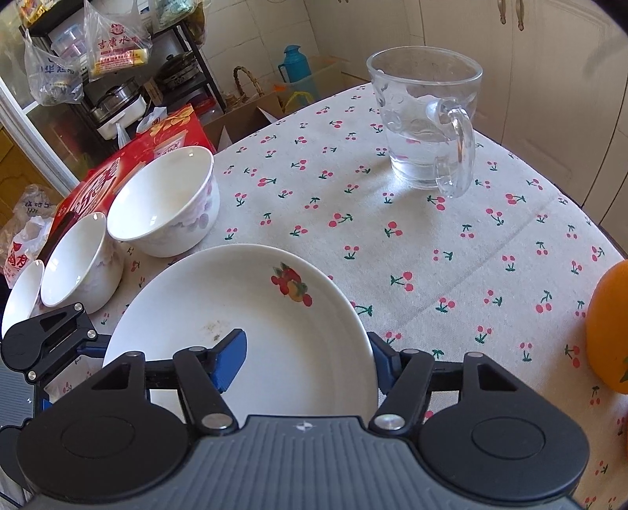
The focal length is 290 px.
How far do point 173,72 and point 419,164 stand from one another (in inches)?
53.46

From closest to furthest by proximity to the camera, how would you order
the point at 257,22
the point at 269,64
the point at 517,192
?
1. the point at 517,192
2. the point at 257,22
3. the point at 269,64

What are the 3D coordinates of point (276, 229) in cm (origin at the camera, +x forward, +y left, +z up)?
(23.0, 2.2, 3.2)

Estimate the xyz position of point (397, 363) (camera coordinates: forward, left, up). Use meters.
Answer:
(0.095, -0.033, -0.033)

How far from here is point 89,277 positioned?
19.9 cm

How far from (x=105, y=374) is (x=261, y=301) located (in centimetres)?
10.7

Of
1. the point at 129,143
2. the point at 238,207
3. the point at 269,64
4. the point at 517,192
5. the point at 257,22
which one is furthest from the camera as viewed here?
the point at 269,64

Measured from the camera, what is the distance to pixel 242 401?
14.7 centimetres

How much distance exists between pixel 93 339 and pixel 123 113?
1.163 m

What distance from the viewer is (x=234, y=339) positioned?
12.0 cm

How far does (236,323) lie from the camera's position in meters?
0.172

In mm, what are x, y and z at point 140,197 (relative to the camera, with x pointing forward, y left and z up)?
(248, 160, 71)

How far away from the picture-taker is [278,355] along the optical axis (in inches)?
6.11

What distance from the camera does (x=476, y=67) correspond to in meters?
0.133

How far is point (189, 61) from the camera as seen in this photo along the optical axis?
3.347 feet

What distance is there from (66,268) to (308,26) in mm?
1763

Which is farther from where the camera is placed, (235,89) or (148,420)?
(235,89)

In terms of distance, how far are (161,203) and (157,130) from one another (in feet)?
1.203

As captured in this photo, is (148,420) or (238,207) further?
(238,207)

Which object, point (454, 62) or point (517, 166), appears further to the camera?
point (517, 166)

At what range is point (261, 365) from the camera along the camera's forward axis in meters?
0.156

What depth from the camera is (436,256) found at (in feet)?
0.594

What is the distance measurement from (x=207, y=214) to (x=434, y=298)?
0.178 metres
